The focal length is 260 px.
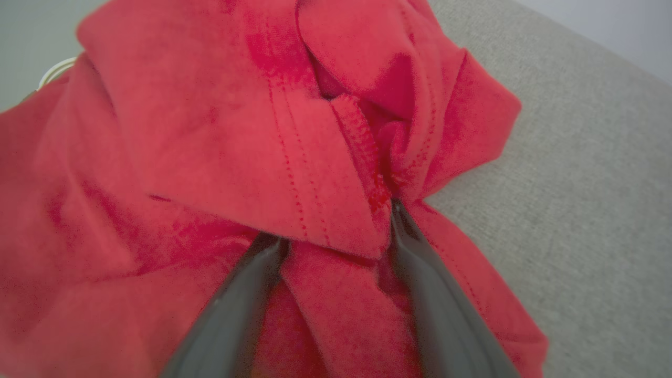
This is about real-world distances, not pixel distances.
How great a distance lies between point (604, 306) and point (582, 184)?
0.137 feet

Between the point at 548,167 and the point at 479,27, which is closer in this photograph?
the point at 548,167

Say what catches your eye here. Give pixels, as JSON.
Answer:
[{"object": "crumpled red garment", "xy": [210, 130]}]

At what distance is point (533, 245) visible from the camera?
0.080 m

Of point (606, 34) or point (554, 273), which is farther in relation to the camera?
point (606, 34)

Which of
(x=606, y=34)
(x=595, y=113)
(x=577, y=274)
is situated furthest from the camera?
(x=606, y=34)

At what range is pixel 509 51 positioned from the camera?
110mm

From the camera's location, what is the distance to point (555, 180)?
8.8cm

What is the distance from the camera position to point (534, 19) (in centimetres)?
12.0

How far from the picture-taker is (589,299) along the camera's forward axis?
0.243 ft

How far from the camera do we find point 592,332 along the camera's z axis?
71 mm

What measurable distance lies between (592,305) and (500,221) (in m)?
0.037

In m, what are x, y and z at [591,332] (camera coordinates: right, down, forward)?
(0.077, 0.040, 0.071)

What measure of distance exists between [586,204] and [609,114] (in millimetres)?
48

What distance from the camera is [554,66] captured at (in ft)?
0.353

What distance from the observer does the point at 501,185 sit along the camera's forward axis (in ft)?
0.287

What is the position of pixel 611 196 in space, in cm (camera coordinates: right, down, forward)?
(9.9, -0.1, 8.6)

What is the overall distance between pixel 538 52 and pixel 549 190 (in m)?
0.071
